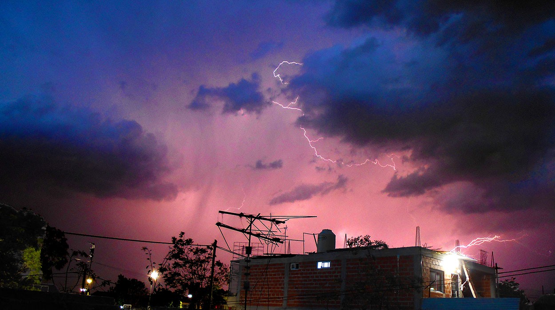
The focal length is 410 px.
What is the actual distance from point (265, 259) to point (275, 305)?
3734mm

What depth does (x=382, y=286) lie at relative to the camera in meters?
24.2

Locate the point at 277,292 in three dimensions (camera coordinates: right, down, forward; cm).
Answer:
(-2, 1034, 3086)

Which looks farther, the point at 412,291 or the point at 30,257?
the point at 412,291

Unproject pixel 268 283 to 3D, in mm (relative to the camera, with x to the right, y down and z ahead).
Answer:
(-703, 9914, 31734)

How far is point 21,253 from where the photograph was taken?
4246 mm

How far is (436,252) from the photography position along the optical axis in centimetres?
2455

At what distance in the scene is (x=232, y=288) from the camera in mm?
35281

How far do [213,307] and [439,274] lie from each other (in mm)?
23158

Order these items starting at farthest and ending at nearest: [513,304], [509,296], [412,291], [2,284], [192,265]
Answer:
[509,296]
[192,265]
[412,291]
[513,304]
[2,284]

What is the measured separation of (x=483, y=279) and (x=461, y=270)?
4.01 meters

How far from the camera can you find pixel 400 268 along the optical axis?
79.3 feet

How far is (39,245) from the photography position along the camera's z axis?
14.7 feet

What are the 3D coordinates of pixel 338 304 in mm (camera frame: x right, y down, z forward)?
(3923, 9586, 26391)

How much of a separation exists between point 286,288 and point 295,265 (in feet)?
5.67

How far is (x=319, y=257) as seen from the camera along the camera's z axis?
94.6 feet

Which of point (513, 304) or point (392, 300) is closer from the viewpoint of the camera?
point (513, 304)

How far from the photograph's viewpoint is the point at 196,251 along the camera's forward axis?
40.6 meters

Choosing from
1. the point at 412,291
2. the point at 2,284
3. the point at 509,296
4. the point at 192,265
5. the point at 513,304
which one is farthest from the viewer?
the point at 509,296

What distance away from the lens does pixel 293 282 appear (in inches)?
1177

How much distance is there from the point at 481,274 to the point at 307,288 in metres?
12.3

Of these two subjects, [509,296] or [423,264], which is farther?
[509,296]

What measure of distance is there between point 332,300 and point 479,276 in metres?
10.9
